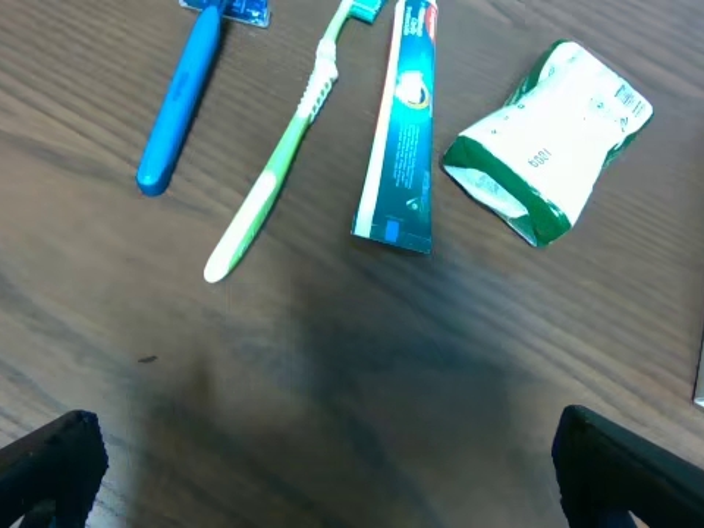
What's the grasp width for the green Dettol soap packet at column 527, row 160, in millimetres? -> 47 mm
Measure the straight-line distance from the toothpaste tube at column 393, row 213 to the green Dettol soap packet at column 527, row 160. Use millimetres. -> 55 mm
